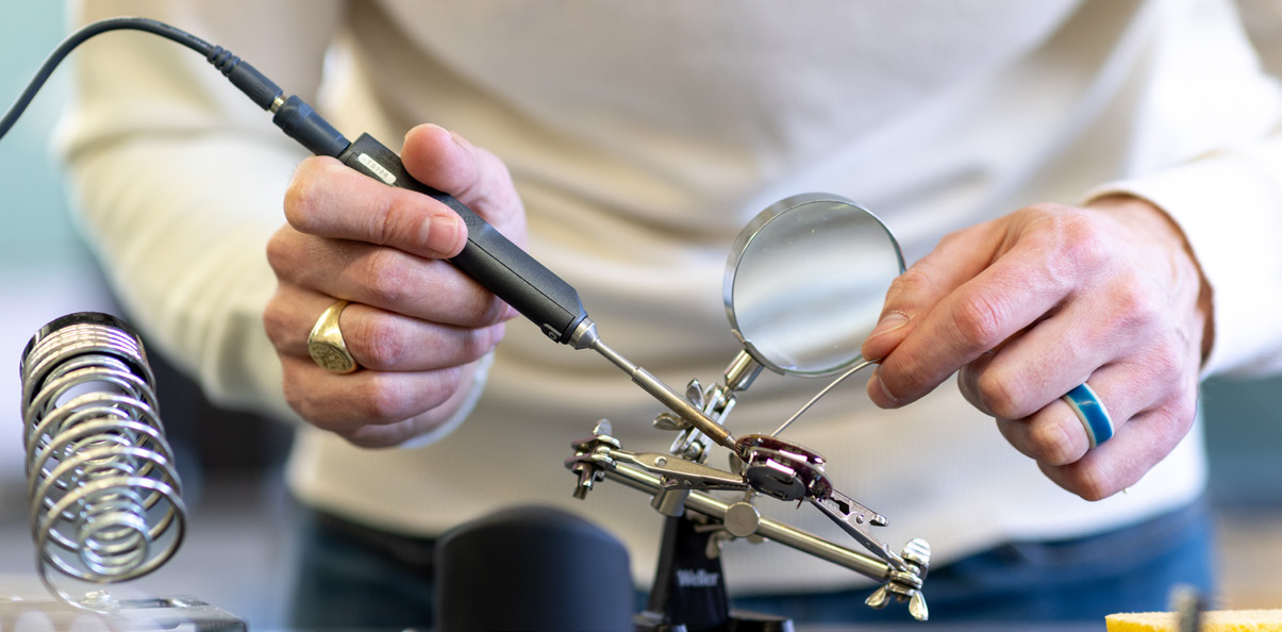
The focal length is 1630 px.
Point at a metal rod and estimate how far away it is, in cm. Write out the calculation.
Location: (764, 526)
Edge pixels: (608, 469), (889, 575)
Apparent size = sqrt((889 - 608)^2 + (575 - 469)^2) = 300 px
Real size: about 9.5 cm
Distance from the camera = focal length * real size / apparent size = 1630 * 9.5 / 300 = 51.6 cm
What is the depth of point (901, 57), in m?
0.710
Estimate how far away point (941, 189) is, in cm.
75.2
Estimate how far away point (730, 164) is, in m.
0.732
